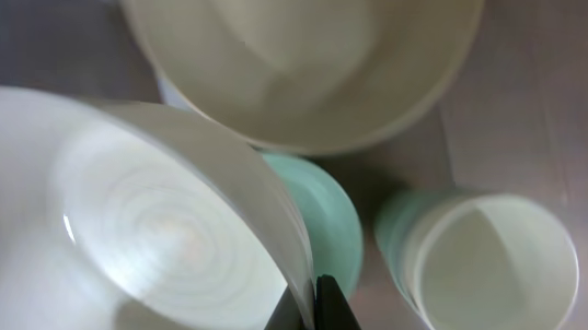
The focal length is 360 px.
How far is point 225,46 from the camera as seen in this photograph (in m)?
0.248

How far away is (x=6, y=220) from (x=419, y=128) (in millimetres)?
259

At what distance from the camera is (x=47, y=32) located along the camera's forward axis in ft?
0.899

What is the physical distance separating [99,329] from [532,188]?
318mm

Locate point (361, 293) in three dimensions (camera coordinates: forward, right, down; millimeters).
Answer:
(288, 56, 106)

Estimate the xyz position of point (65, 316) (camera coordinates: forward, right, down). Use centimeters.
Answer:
(13.0, -8.1, 5.4)

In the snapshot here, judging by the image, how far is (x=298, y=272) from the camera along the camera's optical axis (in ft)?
0.292

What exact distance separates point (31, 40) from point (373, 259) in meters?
0.310

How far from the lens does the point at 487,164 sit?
0.941 ft

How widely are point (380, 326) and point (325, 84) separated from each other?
0.202 meters

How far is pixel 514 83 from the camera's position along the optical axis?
285 millimetres

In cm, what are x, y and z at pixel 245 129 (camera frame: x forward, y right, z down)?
(21.4, -2.8, -2.1)

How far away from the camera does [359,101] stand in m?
0.245

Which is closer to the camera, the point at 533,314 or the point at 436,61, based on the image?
the point at 533,314

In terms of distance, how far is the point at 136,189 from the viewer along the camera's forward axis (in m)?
0.122

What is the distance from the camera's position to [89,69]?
276mm

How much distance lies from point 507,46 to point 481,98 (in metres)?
0.049

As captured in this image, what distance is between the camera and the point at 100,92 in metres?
0.276

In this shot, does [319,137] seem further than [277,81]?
No

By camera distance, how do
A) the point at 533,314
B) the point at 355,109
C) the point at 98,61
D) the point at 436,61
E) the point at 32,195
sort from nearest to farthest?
1. the point at 32,195
2. the point at 533,314
3. the point at 436,61
4. the point at 355,109
5. the point at 98,61

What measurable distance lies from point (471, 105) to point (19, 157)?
291mm

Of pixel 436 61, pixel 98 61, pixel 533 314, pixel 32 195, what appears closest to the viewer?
pixel 32 195

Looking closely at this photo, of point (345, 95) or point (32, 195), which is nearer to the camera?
point (32, 195)
